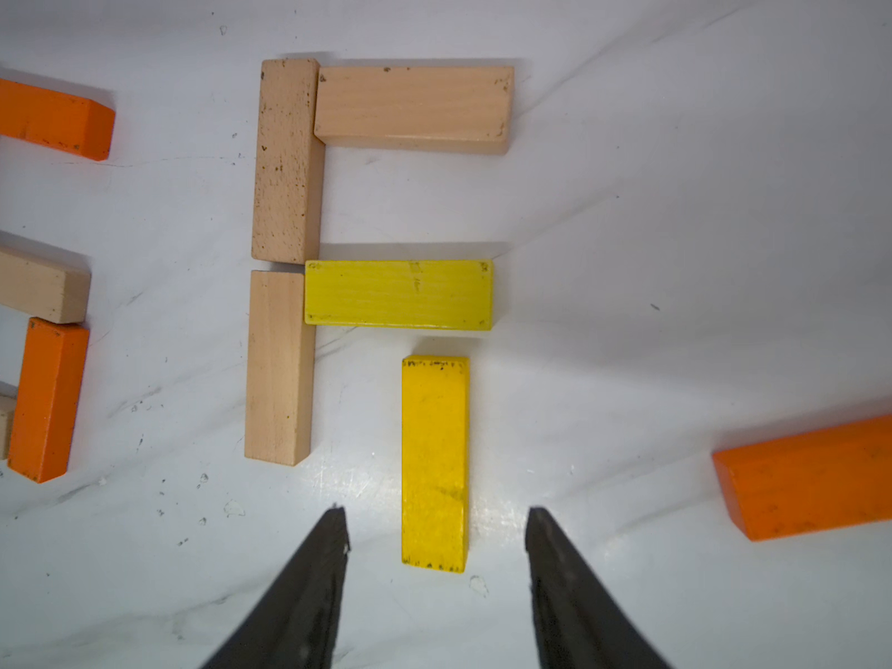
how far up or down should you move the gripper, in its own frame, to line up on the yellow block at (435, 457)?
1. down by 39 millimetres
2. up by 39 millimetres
1. down by 39 millimetres

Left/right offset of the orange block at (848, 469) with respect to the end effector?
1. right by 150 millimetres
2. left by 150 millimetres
1. right by 150 millimetres

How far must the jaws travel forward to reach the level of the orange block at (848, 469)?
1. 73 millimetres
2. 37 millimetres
2. 37 millimetres

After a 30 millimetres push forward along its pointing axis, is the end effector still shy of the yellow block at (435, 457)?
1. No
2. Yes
2. Yes

